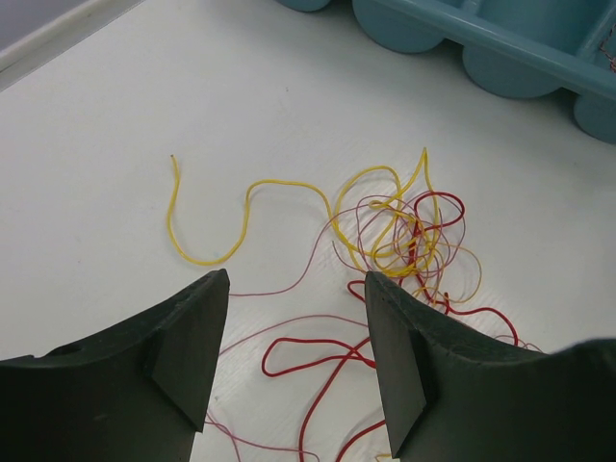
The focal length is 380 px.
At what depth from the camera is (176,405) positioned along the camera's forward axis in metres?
0.092

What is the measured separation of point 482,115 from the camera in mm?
397

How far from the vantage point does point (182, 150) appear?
374 millimetres

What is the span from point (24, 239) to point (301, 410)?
297mm

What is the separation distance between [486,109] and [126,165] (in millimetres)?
376

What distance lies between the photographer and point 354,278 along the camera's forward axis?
347 mm

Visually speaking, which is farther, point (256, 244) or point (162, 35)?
point (162, 35)

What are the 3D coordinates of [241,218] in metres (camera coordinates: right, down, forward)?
(-0.066, -0.017, 0.358)

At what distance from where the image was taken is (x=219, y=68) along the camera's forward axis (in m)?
0.400

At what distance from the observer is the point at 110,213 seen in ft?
1.164

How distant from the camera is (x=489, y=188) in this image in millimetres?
376

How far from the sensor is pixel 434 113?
0.396 meters

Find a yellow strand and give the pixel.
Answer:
[248, 204]

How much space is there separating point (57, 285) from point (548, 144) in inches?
19.69

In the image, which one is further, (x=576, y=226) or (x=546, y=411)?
(x=576, y=226)

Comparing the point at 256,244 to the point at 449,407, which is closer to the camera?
the point at 449,407

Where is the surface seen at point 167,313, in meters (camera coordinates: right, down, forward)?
(-0.037, 0.020, 0.099)

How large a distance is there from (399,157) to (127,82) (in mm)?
294
